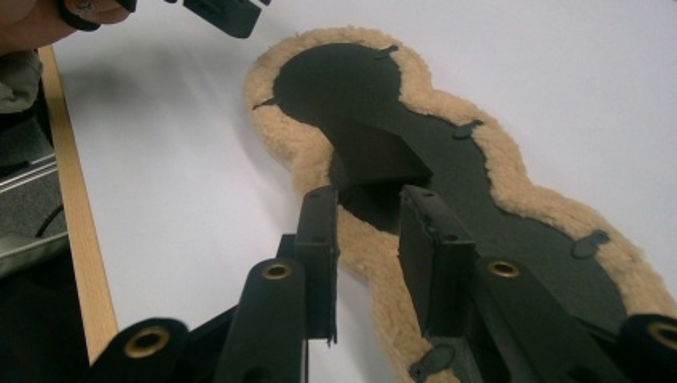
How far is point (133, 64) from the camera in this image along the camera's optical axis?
30.3 cm

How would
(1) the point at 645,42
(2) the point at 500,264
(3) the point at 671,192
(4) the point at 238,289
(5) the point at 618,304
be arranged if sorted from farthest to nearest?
(1) the point at 645,42 → (3) the point at 671,192 → (4) the point at 238,289 → (5) the point at 618,304 → (2) the point at 500,264

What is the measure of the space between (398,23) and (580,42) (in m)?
0.157

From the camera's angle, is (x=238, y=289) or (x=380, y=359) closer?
(x=380, y=359)

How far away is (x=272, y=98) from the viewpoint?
0.232 meters

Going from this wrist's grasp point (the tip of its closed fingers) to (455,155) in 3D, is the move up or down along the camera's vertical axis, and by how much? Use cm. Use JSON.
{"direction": "up", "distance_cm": 2.7}

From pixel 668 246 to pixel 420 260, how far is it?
0.669ft

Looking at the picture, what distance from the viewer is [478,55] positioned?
0.957 ft

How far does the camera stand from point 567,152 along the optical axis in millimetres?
234

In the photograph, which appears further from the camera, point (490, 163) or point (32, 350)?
point (32, 350)

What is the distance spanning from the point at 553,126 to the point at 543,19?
0.447ft

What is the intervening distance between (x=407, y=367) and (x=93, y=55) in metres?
0.362

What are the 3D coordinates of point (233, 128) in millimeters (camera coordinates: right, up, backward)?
(-77, 46, -256)

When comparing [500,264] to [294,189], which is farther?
[294,189]

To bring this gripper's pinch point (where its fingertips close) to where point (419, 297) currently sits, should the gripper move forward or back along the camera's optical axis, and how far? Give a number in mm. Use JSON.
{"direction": "back", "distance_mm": 29}

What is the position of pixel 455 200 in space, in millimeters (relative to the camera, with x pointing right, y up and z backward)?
(62, -5, -183)

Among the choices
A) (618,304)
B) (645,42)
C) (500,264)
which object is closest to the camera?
(500,264)

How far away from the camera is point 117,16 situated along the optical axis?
0.244 meters

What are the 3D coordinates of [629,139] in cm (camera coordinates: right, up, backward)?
(20.2, 3.6, -23.8)

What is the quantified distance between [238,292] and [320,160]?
0.086 meters

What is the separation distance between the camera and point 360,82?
0.239 metres

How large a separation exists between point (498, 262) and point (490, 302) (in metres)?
0.013

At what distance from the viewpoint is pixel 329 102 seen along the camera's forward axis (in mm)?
229

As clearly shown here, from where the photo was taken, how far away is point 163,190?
0.228 m

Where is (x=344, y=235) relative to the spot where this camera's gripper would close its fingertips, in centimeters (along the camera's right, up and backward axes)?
(-0.6, -1.5, -5.8)

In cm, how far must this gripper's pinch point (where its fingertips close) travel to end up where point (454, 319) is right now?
4.5

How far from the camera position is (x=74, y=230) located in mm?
217
